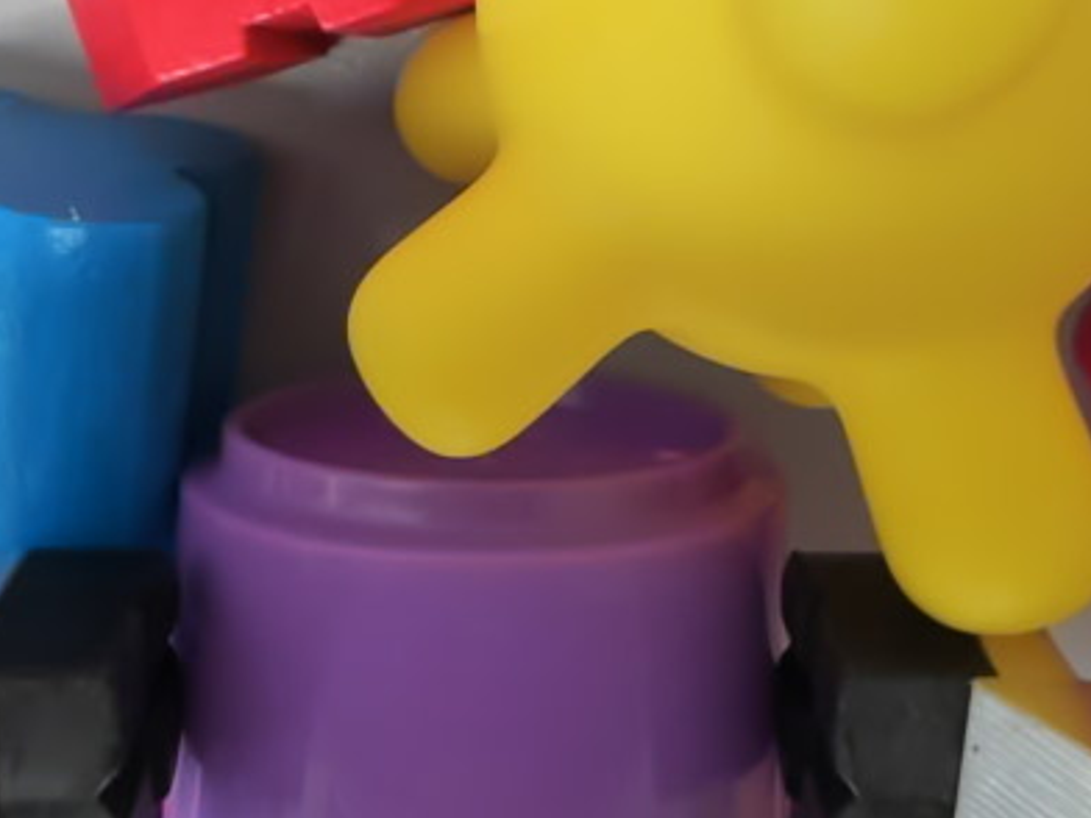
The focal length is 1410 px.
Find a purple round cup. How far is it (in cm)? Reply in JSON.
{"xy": [491, 669], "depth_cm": 9.9}
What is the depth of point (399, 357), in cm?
9.9
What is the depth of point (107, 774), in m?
0.095
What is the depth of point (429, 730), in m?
0.099
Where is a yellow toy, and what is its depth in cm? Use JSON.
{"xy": [872, 6], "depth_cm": 7.5}
